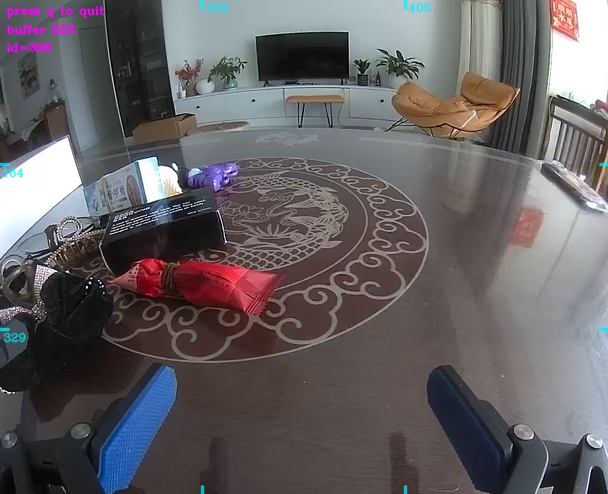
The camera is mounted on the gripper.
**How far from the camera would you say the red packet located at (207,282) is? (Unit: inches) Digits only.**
7.8

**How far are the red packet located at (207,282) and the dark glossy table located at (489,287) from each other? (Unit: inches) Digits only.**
9.0

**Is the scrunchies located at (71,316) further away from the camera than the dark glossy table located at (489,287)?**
No

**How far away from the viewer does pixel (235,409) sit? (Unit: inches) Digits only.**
5.9

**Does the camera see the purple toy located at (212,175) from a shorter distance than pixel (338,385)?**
No

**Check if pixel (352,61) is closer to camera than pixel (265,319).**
No

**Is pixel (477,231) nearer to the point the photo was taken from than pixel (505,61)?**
Yes

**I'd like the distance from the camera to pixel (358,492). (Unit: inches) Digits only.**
4.3

